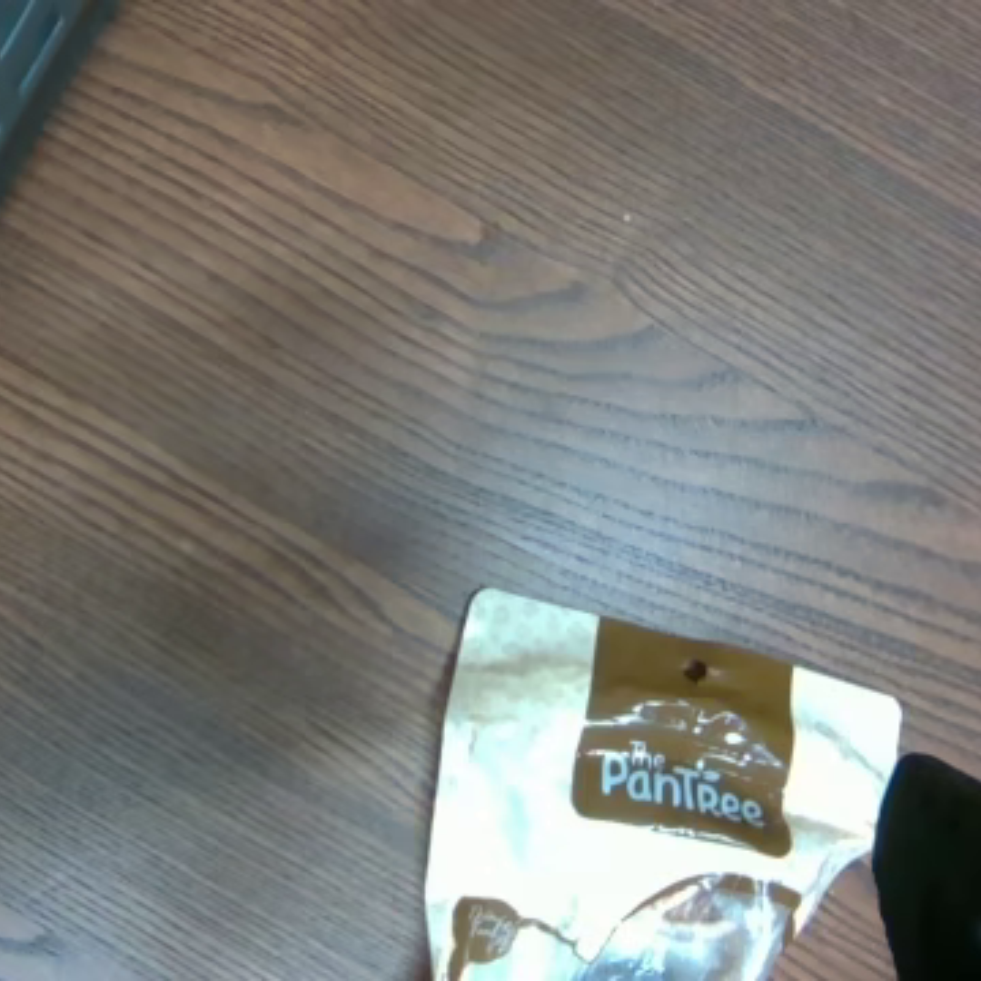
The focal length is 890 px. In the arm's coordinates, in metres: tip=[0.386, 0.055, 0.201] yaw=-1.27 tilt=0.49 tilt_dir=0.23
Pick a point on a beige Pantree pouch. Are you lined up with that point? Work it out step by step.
Beige Pantree pouch: pixel (668, 767)
Going straight down, the gripper lands at: (364, 611)
Offset right in the image ≈ 0.098 m
Offset up in the image ≈ -0.046 m
Image right, in the arm's axes = (cos(yaw), sin(yaw)) = (cos(-1.27), sin(-1.27)) = (0.296, -0.955)
Image up, in the arm's axes = (-sin(yaw), cos(yaw)) = (0.955, 0.296)
Move = offset right × image right + offset up × image up = 0.098 × (0.296, -0.955) + (-0.046) × (0.955, 0.296) = (-0.015, -0.107) m
Goal = tip + move = (0.386, 0.055) + (-0.015, -0.107) = (0.371, -0.052) m
Distance to move = √((-0.015)² + (-0.107)²) = 0.108 m
Lined up (within 0.02 m)? 0.108 ≥ 0.02, so no
